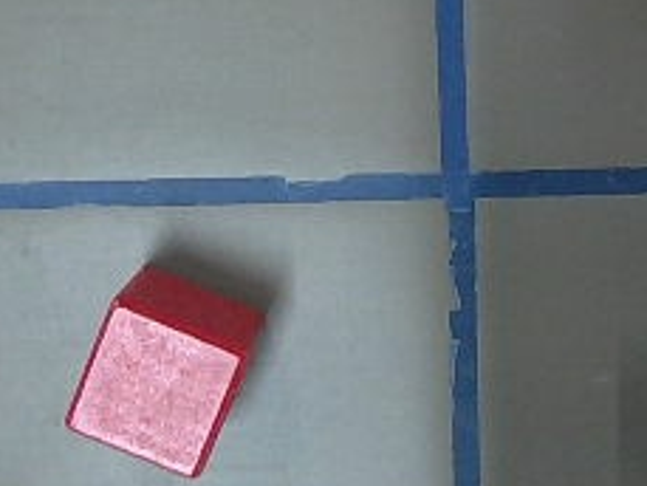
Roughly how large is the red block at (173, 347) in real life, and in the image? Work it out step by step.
Physical span: about 6.3 cm
Endpoints: (131, 454), (198, 286)
Span in pixels = sqrt((198 - 131)^2 + (454 - 286)^2) = 181 px
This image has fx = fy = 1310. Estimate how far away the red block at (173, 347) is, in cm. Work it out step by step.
Distance = focal length * physical span / span in pixels = 1310 * 6.3 / 181 = 45.6 cm
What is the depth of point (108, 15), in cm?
47.0
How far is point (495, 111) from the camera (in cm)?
47.2
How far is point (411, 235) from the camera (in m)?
0.478
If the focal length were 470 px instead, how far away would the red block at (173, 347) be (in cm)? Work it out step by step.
Distance = focal length * physical span / span in pixels = 470 * 6.3 / 181 = 16.4 cm
